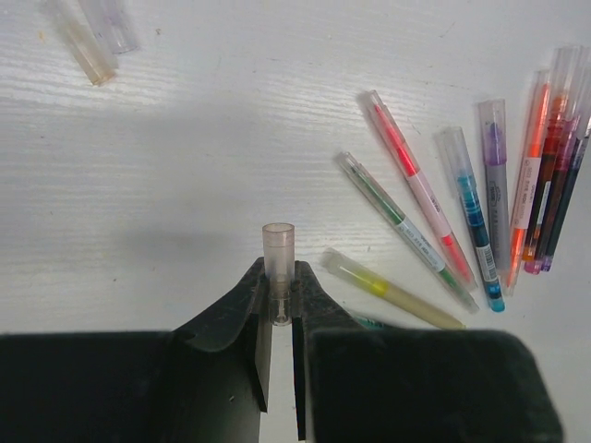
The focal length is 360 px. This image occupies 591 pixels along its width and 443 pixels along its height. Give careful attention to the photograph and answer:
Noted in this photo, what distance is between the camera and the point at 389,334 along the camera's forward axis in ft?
0.111

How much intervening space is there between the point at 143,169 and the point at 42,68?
0.055 metres

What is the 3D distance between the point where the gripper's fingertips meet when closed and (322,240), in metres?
0.062

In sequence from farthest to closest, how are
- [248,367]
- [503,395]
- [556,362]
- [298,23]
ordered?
[556,362] → [298,23] → [248,367] → [503,395]

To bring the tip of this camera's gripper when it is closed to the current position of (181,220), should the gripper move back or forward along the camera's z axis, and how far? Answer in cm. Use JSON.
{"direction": "forward", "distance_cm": 3.1}

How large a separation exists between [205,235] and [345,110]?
0.099 meters

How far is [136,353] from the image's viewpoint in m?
0.033

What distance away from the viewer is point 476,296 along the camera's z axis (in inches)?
10.11

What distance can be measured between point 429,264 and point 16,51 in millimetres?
236

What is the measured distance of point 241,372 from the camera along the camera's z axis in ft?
0.196

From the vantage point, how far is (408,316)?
242 mm

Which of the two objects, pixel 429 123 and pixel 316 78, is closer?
pixel 316 78

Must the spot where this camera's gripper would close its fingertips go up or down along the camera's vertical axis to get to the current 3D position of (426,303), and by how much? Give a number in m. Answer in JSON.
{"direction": "down", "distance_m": 0.035}

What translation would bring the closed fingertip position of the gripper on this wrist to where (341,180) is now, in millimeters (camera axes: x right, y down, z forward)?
(30, -42, 52)

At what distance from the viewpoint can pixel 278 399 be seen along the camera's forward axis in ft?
0.753

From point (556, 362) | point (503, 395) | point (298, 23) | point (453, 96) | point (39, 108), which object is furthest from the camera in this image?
point (556, 362)

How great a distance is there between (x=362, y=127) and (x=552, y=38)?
13.7 cm

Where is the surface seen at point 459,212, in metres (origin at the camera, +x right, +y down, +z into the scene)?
(0.104, -0.009, 0.232)

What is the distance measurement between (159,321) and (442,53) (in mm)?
213

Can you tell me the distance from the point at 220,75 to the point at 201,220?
0.071m

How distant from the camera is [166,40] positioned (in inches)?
6.23

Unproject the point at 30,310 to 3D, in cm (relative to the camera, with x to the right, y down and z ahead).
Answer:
(-12.8, 4.0, 17.1)

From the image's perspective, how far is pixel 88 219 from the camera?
0.168 meters

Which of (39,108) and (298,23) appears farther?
(298,23)

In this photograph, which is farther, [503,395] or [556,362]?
[556,362]

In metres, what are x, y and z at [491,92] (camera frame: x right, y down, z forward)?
(0.116, -0.081, 0.215)

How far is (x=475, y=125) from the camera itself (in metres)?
0.218
